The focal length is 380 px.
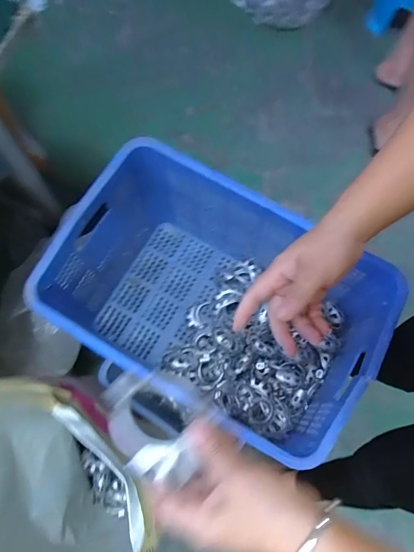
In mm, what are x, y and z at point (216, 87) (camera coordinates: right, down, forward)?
(37, -670, 1484)

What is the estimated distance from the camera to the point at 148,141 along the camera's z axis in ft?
2.23

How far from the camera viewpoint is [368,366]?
55.5 cm

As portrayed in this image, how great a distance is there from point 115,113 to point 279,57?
0.61m

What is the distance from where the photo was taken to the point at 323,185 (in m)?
1.27

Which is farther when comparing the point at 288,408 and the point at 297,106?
the point at 297,106

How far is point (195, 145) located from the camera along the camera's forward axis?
4.517 feet

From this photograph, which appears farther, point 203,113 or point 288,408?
point 203,113

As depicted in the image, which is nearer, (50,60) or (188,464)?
(188,464)

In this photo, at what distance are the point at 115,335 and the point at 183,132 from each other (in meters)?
0.82

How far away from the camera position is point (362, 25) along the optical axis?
1.45 meters

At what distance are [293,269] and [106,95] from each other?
1335 millimetres

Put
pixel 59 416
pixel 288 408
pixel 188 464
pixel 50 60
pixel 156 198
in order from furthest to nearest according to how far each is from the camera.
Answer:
pixel 50 60 → pixel 156 198 → pixel 288 408 → pixel 59 416 → pixel 188 464

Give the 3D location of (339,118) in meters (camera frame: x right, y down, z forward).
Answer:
(0.436, -0.507, 1.320)

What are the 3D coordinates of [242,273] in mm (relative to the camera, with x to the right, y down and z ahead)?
(82, 1, 875)

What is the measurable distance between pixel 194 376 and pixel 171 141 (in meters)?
0.87

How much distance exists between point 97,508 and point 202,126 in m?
1.23

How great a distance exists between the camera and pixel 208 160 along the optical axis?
1.35 meters

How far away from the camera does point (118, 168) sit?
68.0 centimetres

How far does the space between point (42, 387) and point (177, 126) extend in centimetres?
108.0

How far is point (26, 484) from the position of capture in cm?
69.8

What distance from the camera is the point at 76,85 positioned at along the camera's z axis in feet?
4.58

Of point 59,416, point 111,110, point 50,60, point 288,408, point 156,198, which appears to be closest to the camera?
point 59,416
